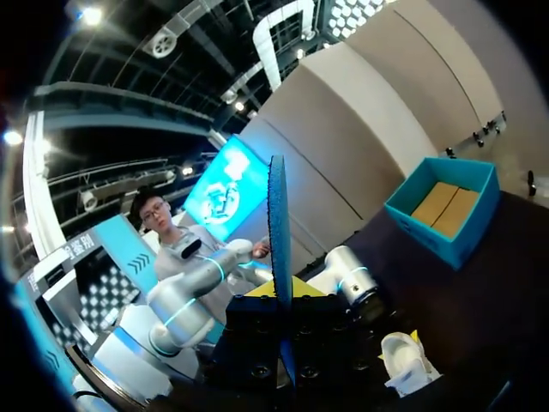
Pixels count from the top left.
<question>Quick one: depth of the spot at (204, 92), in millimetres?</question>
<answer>Somewhere near 5215 millimetres.</answer>
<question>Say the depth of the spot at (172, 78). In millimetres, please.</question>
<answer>Estimated at 3632 millimetres.</answer>
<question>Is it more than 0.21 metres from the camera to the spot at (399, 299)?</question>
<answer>Yes</answer>
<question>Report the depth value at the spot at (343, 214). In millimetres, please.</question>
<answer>The spot at (343, 214) sits about 2025 millimetres away.</answer>
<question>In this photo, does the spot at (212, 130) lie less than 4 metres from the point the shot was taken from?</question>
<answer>No</answer>
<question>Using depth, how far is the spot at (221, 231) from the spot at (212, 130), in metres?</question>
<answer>Looks like 5.983 metres.</answer>
